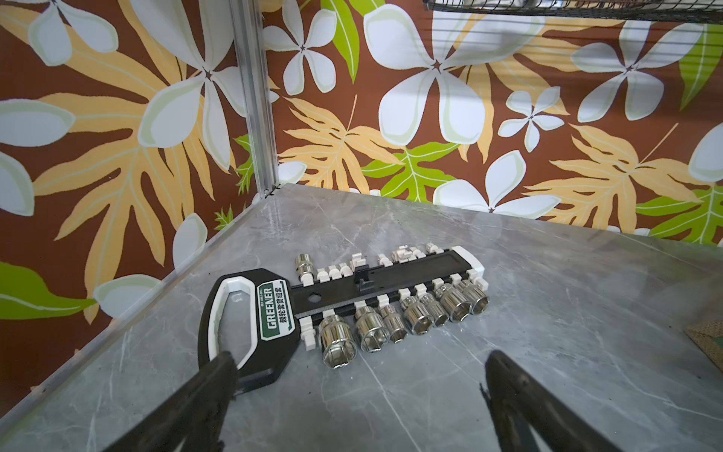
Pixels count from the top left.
The straight-line distance between the gripper tips and the socket set rail located at <435, 281> is 8.7 inches.
